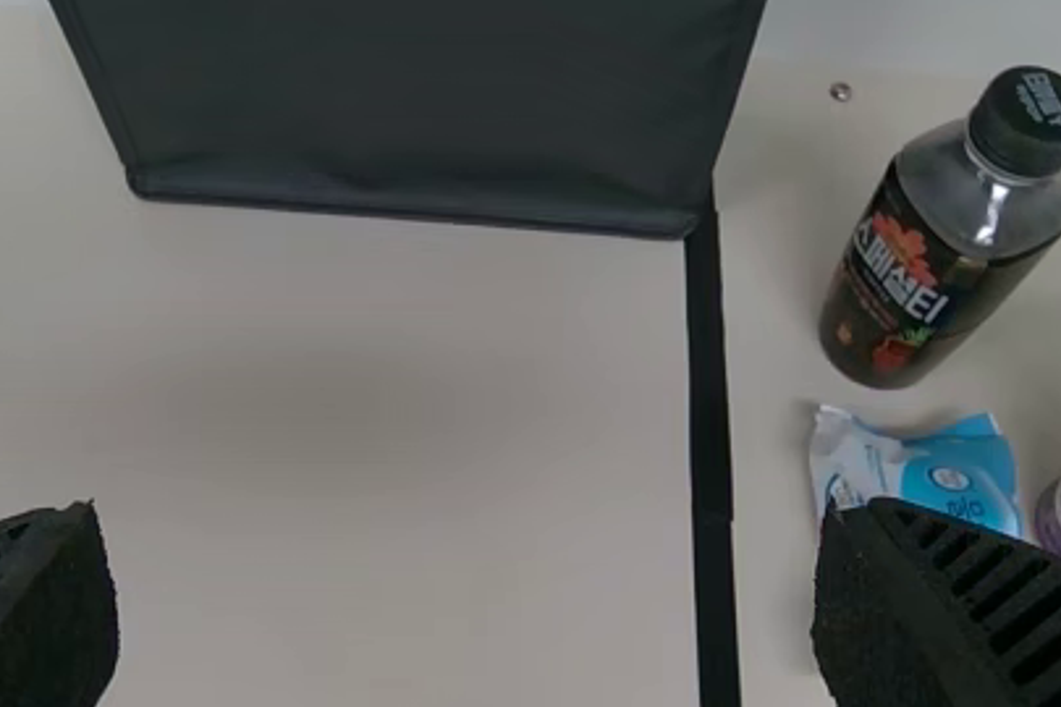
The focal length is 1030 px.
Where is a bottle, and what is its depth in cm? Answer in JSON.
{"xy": [970, 202], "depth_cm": 40.1}
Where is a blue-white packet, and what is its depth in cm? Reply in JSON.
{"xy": [952, 467], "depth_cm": 43.1}
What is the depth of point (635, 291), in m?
0.520
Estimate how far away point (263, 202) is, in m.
0.517
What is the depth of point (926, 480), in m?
0.424
